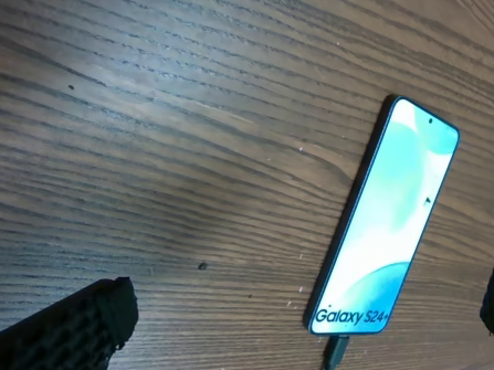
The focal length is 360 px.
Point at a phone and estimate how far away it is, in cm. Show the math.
Location: (411, 147)
Edge pixels: (340, 333), (425, 109)
Span in the image = sqrt((425 - 340)^2 + (333 - 109)^2) = 240 px
Actual span ≈ 15.6 cm
Depth = focal length * actual span / span in the image = 360 * 15.6 / 240 = 23.4 cm
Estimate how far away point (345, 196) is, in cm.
21.8
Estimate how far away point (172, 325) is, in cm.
17.6
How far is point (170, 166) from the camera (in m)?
0.156
